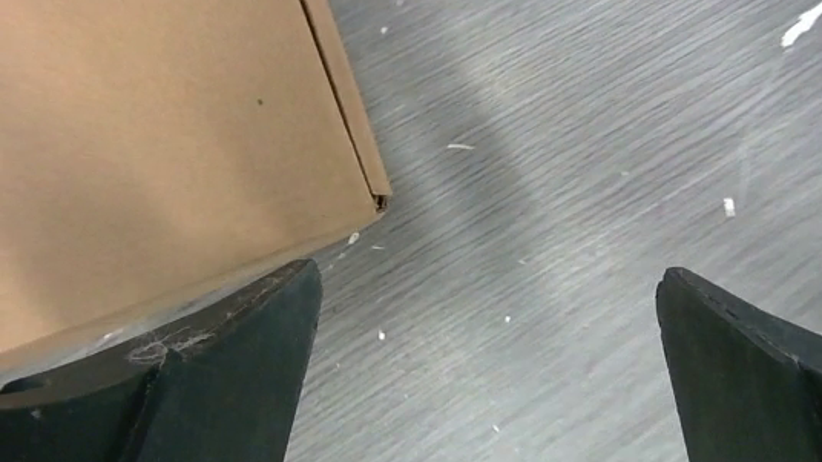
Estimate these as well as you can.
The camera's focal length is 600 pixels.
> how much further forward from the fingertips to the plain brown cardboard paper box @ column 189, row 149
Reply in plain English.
Projected onto the approach axis, the distance from the fingertips to the plain brown cardboard paper box @ column 189, row 149 comes to 0.8 inches.
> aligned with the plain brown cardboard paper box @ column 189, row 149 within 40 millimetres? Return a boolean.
False
